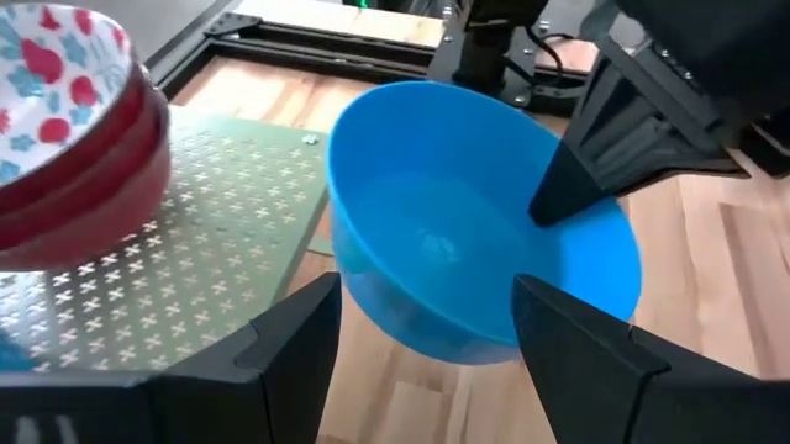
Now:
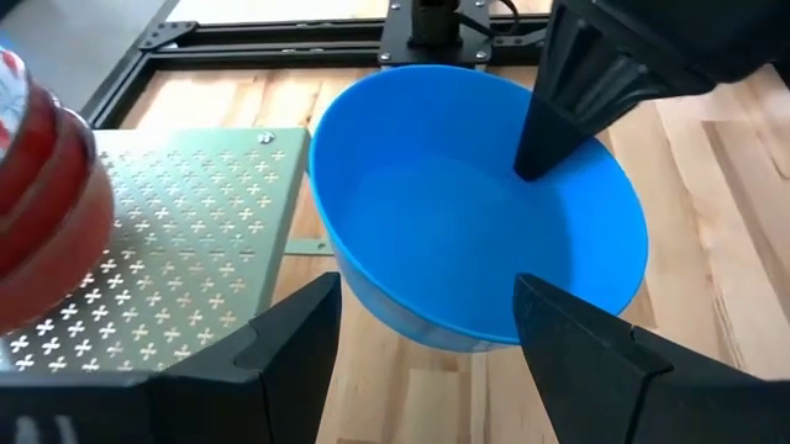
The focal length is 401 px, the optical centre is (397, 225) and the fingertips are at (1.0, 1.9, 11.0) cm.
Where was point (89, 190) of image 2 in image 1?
[156, 158]
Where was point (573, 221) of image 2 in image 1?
[575, 271]
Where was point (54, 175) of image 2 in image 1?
[133, 140]
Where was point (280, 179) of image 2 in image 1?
[318, 179]
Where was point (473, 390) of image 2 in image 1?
[453, 412]
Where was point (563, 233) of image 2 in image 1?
[564, 280]
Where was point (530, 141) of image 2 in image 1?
[549, 184]
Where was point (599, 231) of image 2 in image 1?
[596, 284]
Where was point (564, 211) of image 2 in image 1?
[566, 260]
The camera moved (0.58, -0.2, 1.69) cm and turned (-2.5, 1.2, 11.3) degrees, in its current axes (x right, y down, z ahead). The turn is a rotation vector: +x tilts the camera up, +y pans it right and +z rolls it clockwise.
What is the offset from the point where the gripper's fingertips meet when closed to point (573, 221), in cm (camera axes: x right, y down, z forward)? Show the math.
Same point in image 1: (575, 271)
Lens distortion: small
Without the rotation = (575, 271) rotated by (2.5, -1.2, -11.3) degrees = (568, 219)
Shift in x = 568 - 573 = -5 px, too small to triangulate
Depth by eye ~ 15.7 cm
Right of the camera = (x - centre x) * depth / focal length = (573 - 397) * 15.7 / 401 = 6.9 cm
Down from the camera = (y - centre y) * depth / focal length = (221 - 225) * 15.7 / 401 = -0.2 cm
Offset = (right, down, depth) - fingertips = (6.9, -0.2, 15.7) - (1.0, 1.9, 11.0) = (5.9, -2.1, 4.7) cm
Between the fingers? no
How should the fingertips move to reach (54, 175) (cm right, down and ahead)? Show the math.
Same point in image 1: (133, 140)
Lens distortion: small
Without the rotation = (133, 140) rotated by (2.5, -1.2, -11.3) degrees = (105, 176)
Shift in x = 105 - 54 = 51 px
Pixels from centre = 105 - 397 = -292 px
Depth = (focal length * move right - pixels from centre * move ahead) / shift = (401 * 0.58 - (-292) * 1.69) / 51 = (232.58 - (-493.48)) / 51 = 726.06 / 51 = 14.2 cm
Right of the camera ~ -12.3 cm
Down from the camera ~ -1.8 cm
Offset = (right, down, depth) - fingertips = (-12.3, -1.8, 14.2) - (1.0, 1.9, 11.0) = (-13.3, -3.7, 3.2) cm
Between the fingers? no
